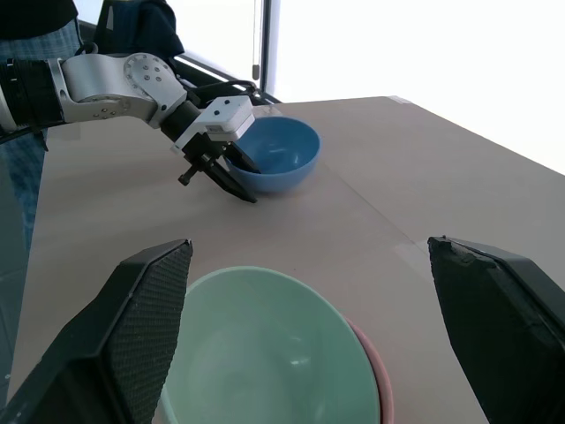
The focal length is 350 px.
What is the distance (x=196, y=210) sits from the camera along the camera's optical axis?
0.412 m

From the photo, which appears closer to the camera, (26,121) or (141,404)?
(141,404)

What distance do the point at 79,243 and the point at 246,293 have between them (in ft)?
0.691

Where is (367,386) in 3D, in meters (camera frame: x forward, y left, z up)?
(0.207, -0.054, -0.105)

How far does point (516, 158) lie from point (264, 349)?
0.622 metres

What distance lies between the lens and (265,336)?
0.828 ft

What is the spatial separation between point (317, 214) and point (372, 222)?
0.070 meters

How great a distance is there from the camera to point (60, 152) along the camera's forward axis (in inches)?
19.37

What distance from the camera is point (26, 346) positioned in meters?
0.262

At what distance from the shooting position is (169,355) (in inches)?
3.25

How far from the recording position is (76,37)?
0.820 meters

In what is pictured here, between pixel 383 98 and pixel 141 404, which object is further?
pixel 383 98

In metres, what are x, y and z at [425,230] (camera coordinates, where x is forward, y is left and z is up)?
(0.430, -0.183, -0.023)

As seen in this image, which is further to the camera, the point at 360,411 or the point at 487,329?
the point at 360,411

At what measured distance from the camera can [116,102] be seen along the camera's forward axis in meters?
0.324

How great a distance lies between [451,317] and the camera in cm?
8.8

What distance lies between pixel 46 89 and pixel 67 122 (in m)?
0.032
